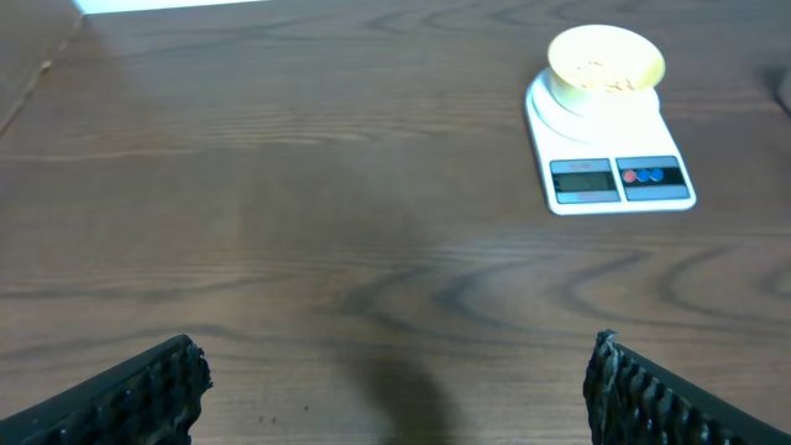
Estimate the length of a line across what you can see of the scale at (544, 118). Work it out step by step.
Physical size ≈ 15.5 cm
Opposite edges: (533, 142), (671, 137)
Size in pixels = √((671 - 533)² + (142 - 137)²) = 138 px
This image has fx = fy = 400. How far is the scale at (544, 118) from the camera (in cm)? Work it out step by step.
Distance from the camera = focal length × physical size / size in pixels = 400 × 15.5 / 138 = 44.9 cm
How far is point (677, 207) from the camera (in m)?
0.416
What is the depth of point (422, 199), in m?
0.452
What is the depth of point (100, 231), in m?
0.453
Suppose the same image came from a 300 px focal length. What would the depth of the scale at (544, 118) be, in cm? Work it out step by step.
Distance from the camera = focal length × physical size / size in pixels = 300 × 15.5 / 138 = 33.7 cm
